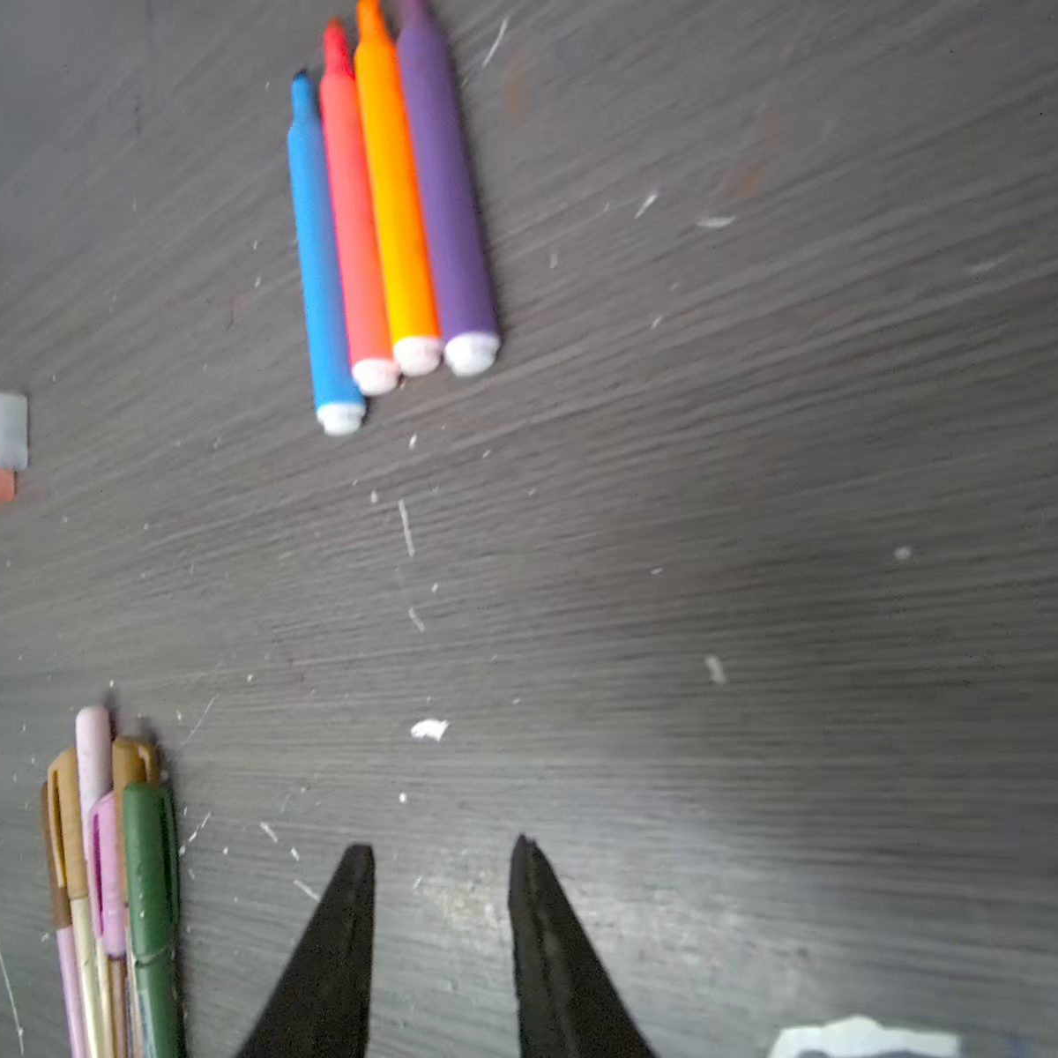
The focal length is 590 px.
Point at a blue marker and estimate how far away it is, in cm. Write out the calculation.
Location: (339, 402)
Edges: (291, 88), (344, 434)
Size in pixels = √((344 − 291)² + (434 − 88)²) = 350 px
True size ≈ 11.7 cm
Distance = focal length × true size / size in pixels = 590 × 11.7 / 350 = 19.7 cm
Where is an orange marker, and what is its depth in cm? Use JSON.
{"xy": [409, 292], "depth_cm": 16.9}
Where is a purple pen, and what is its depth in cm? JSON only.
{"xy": [427, 71], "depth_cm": 17.3}
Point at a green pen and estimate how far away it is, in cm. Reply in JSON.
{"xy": [151, 828], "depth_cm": 23.0}
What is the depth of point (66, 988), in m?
0.253
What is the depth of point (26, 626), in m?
0.309
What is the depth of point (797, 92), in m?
0.132
